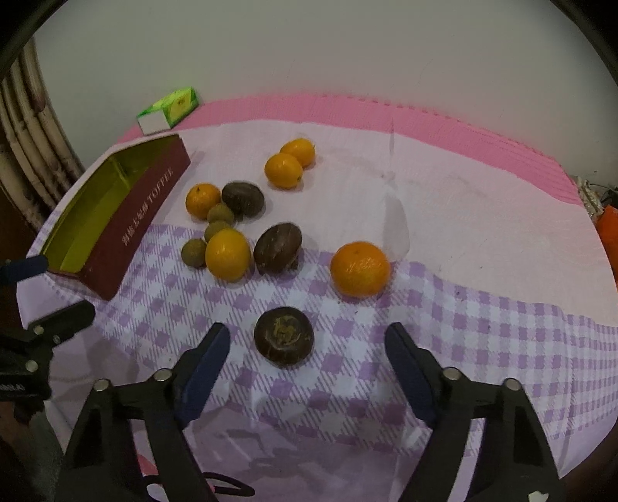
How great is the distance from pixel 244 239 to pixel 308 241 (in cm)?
5.5

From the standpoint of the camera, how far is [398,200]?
0.223 m

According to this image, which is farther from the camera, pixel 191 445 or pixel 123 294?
pixel 123 294

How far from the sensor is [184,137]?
0.358 metres

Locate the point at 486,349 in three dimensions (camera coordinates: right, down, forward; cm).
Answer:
(14.0, 6.8, 13.8)

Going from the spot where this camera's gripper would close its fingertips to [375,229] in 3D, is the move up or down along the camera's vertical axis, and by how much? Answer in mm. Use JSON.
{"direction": "up", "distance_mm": 65}

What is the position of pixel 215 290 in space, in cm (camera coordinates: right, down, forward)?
(-7.4, 2.3, 18.1)

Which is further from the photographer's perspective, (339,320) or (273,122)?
(273,122)

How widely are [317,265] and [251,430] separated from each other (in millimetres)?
133

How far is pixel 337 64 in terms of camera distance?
342 mm

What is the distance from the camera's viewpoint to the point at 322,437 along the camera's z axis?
0.119 metres

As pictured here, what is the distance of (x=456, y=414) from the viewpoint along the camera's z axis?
50mm

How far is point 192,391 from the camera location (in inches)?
2.64

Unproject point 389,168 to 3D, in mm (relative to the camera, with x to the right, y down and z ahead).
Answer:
(97, -110, 255)

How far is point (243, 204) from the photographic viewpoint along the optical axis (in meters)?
0.204

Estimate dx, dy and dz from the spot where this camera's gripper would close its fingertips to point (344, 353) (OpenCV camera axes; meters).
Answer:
(0.023, 0.025, 0.020)

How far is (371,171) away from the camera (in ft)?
0.828

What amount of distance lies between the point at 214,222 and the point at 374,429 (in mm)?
207

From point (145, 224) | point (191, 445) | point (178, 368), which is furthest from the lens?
point (145, 224)

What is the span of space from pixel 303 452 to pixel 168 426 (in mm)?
106

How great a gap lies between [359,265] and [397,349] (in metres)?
0.066

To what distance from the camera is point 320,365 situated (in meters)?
0.146

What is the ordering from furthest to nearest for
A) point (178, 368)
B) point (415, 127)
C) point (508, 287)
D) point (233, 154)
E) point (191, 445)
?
1. point (415, 127)
2. point (233, 154)
3. point (508, 287)
4. point (191, 445)
5. point (178, 368)

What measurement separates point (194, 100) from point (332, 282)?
574 mm

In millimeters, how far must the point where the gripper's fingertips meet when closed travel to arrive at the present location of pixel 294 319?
17

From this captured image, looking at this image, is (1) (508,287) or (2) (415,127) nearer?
(1) (508,287)

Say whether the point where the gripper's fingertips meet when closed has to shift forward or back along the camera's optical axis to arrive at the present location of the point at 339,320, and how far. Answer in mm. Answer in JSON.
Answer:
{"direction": "forward", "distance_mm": 33}
